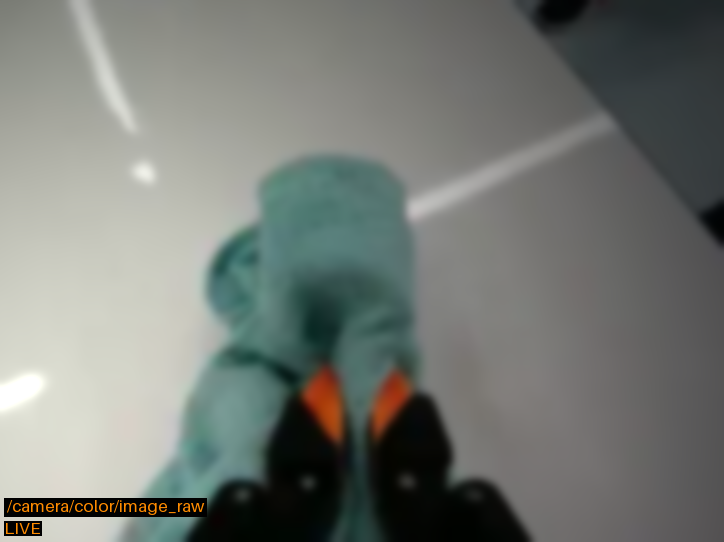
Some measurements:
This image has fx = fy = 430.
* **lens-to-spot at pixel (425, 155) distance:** 26 cm
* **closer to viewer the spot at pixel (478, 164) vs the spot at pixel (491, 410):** the spot at pixel (491, 410)
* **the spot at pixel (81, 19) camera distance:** 30 cm
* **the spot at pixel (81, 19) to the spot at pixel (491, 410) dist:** 36 cm
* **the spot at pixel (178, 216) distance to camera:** 24 cm
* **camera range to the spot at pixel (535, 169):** 26 cm
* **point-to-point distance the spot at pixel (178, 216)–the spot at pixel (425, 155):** 15 cm
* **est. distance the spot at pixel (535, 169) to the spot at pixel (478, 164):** 3 cm
